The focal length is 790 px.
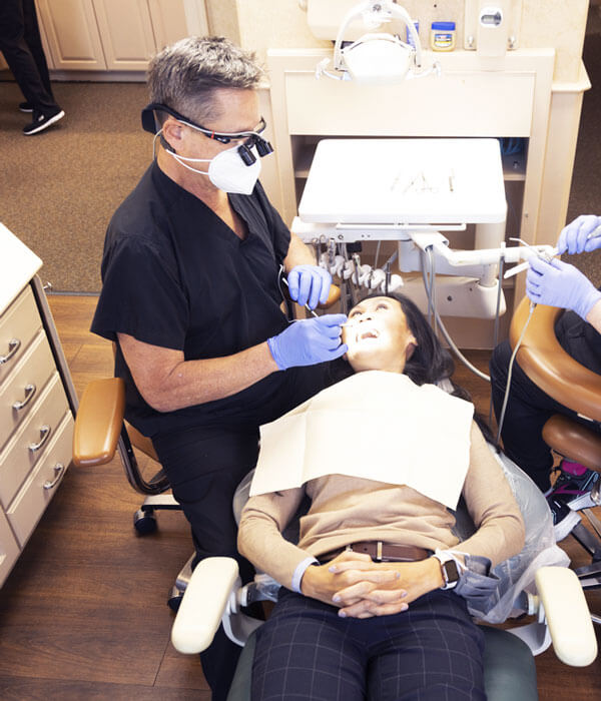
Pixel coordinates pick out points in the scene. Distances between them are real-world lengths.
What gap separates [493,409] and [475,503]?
582 millimetres

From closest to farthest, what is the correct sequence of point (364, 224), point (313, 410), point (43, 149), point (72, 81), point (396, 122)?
point (313, 410), point (364, 224), point (396, 122), point (43, 149), point (72, 81)

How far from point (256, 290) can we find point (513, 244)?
44.2 inches

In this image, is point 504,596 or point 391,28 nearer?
point 504,596

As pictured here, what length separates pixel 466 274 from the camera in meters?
1.85

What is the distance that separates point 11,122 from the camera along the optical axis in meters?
4.15

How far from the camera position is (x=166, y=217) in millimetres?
1399

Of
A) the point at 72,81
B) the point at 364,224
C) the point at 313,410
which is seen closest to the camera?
the point at 313,410

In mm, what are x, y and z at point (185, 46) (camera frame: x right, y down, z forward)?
(-192, -509, 1326)

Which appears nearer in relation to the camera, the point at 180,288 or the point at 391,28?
the point at 180,288

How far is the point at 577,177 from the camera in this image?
10.6 feet

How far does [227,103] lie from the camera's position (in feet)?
4.34

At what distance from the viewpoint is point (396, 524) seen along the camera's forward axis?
125cm

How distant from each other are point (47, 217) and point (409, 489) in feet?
8.15

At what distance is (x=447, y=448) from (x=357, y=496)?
17 centimetres

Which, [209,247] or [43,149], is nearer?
[209,247]

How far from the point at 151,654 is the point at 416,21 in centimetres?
161

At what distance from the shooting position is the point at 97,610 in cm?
180

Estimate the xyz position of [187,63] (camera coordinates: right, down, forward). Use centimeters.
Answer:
(-18, -47, 129)

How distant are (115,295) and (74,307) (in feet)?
5.00

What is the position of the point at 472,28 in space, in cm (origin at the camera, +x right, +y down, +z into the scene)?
(42, -79, 195)

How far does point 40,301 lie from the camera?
1.91m

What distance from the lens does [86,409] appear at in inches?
57.4
